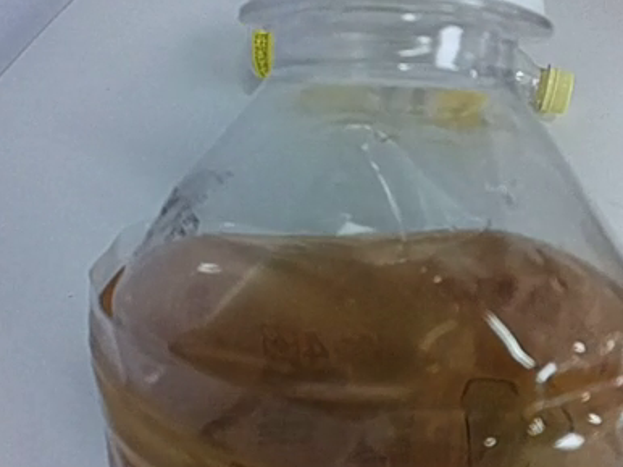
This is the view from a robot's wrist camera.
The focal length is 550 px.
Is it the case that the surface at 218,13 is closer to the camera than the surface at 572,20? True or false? false
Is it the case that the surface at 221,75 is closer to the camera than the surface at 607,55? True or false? false
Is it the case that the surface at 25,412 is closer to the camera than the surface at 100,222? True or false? true
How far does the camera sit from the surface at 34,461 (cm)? 31.5 centimetres
